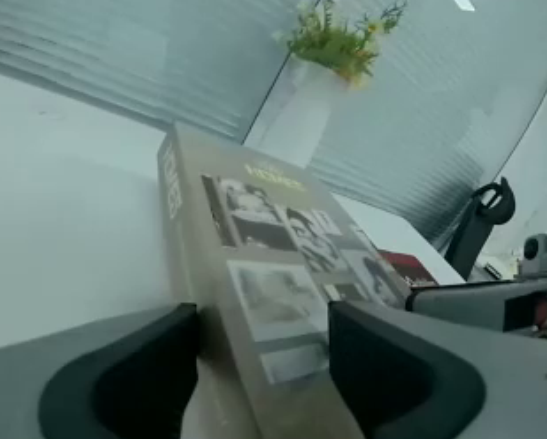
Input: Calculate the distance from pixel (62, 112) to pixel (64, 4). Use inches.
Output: Just about 7.7 in.
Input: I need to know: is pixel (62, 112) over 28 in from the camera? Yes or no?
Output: No
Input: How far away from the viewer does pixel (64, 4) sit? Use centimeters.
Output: Around 28.2 cm.
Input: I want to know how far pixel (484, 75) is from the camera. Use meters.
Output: That's 0.651 m.
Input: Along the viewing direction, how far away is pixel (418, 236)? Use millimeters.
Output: Somewhere near 804 mm.
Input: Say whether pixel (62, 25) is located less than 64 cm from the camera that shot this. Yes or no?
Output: Yes
